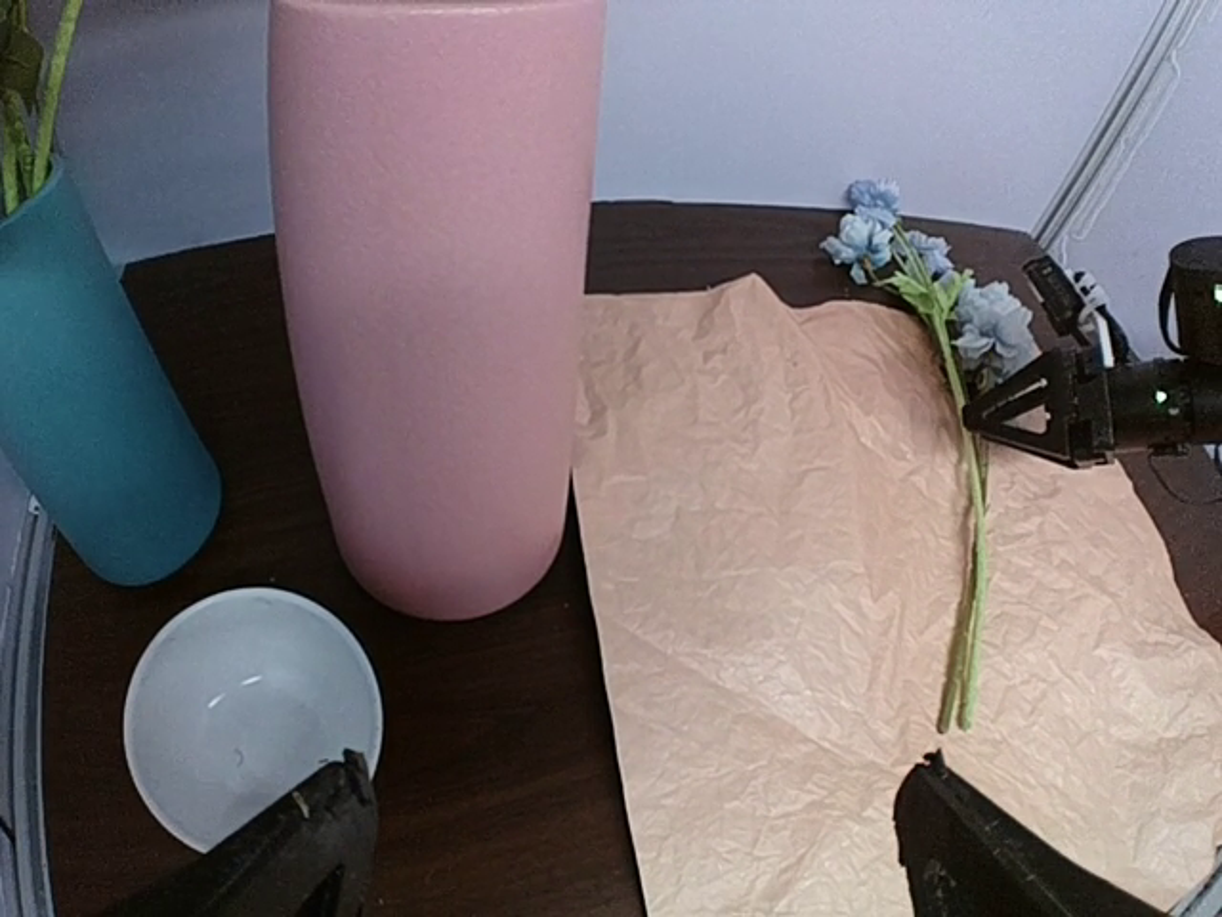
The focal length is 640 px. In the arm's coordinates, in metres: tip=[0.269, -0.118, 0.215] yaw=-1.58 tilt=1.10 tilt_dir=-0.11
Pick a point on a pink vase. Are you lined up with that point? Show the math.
Pink vase: pixel (434, 125)
Where the gripper would land if it went straight down: (553, 864)
Offset right in the picture ≈ -0.054 m
Offset up in the picture ≈ 0.121 m
Picture right, in the arm's axes = (cos(yaw), sin(yaw)) = (cos(-1.58), sin(-1.58)) = (-0.009, -1.000)
Picture up, in the arm's axes = (-sin(yaw), cos(yaw)) = (1.000, -0.009)
Move = offset right × picture right + offset up × picture up = -0.054 × (-0.009, -1.000) + 0.121 × (1.000, -0.009) = (0.121, 0.053) m
Goal = tip + move = (0.269, -0.118) + (0.121, 0.053) = (0.390, -0.065) m
Length of the move = √(0.121² + 0.053²) = 0.132 m
Lined up (within 0.02 m)? 0.132 ≥ 0.02, so no
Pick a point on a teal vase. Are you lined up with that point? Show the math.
Teal vase: pixel (100, 440)
Where the gripper would land if it went straight down: (553, 864)
Offset right in the picture ≈ -0.214 m
Offset up in the picture ≈ 0.123 m
Picture right, in the arm's axes = (cos(yaw), sin(yaw)) = (cos(-1.58), sin(-1.58)) = (-0.009, -1.000)
Picture up, in the arm's axes = (-sin(yaw), cos(yaw)) = (1.000, -0.009)
Move = offset right × picture right + offset up × picture up = -0.214 × (-0.009, -1.000) + 0.123 × (1.000, -0.009) = (0.125, 0.213) m
Goal = tip + move = (0.269, -0.118) + (0.125, 0.213) = (0.394, 0.095) m
Length of the move = √(0.125² + 0.213²) = 0.247 m
Lined up (within 0.02 m)? 0.247 ≥ 0.02, so no
